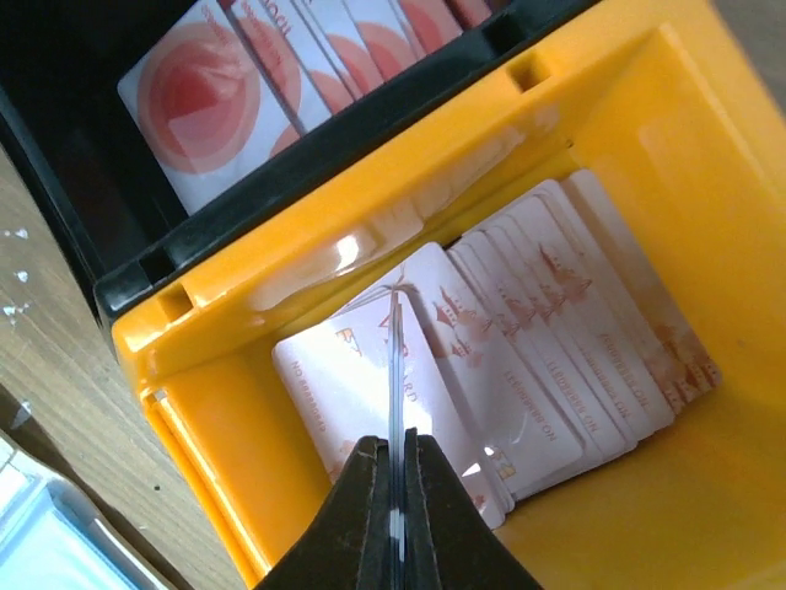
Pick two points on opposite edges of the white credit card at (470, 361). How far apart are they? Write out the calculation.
Actual size ≈ 8.4 cm
Edges: (402, 264), (549, 474)
Size in pixels = sqrt((549 - 402)^2 + (474 - 264)^2) = 256 px
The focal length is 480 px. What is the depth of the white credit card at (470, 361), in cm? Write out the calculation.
Depth = focal length * actual size / size in pixels = 480 * 8.4 / 256 = 15.8 cm
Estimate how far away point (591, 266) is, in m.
0.155
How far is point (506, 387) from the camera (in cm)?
15.8
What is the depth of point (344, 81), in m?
0.166
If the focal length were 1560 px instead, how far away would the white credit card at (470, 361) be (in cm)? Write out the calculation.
Depth = focal length * actual size / size in pixels = 1560 * 8.4 / 256 = 51.2 cm
